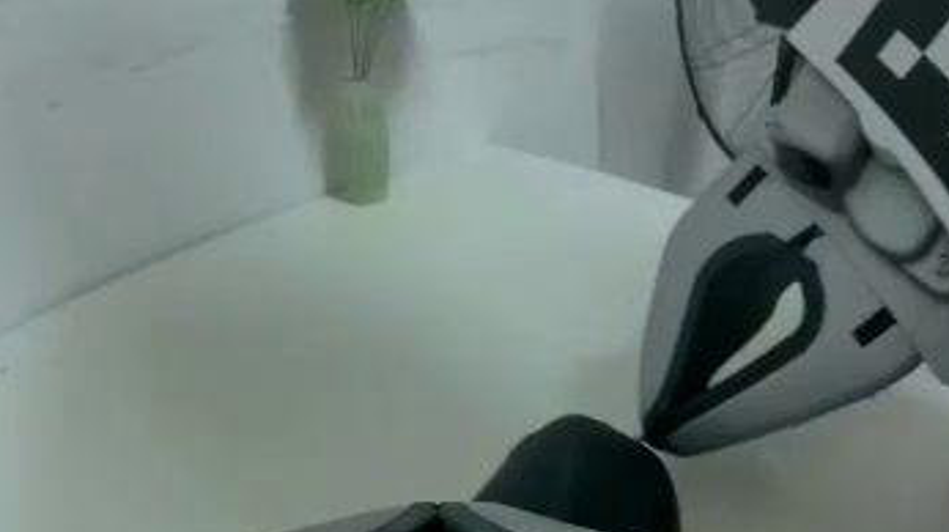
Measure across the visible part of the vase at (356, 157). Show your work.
Real span ≈ 12.3 cm
Edges: (356, 80), (356, 204)
Span in the image = 204 - 80 = 124 px
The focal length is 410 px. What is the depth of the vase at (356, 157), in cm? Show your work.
Depth = focal length * real span / span in the image = 410 * 12.3 / 124 = 40.7 cm
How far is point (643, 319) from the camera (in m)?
0.25
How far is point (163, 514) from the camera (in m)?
0.17
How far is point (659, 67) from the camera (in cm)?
79.0
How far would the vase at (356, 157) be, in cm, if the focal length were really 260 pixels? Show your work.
Depth = focal length * real span / span in the image = 260 * 12.3 / 124 = 25.8 cm
